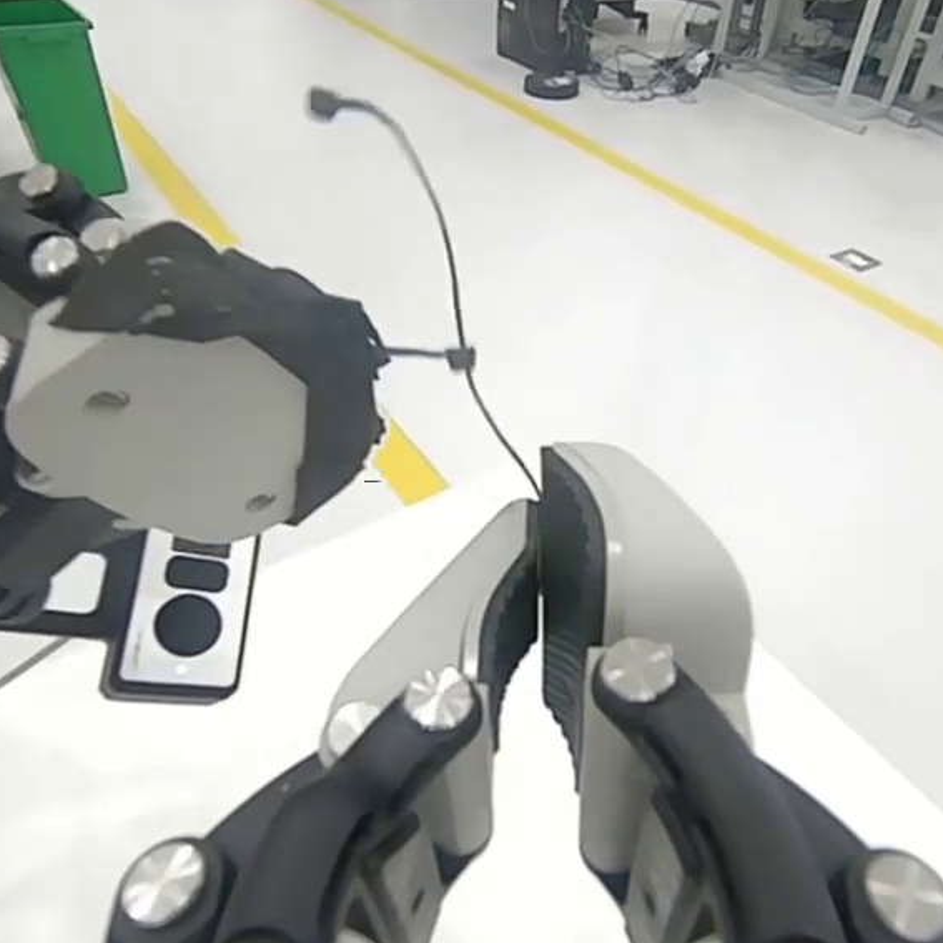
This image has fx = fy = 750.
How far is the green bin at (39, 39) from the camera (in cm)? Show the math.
Actual span ~ 23.4 cm
Opposite edges: (16, 110), (97, 72)
Span in pixels = sqrt((97 - 16)**2 + (110 - 72)**2) = 89 px
Distance from the camera = focal length * actual span / span in pixels = 750 * 23.4 / 89 = 197.2 cm
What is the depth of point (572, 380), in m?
1.77
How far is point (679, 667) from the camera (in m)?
0.09
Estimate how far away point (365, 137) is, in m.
2.73
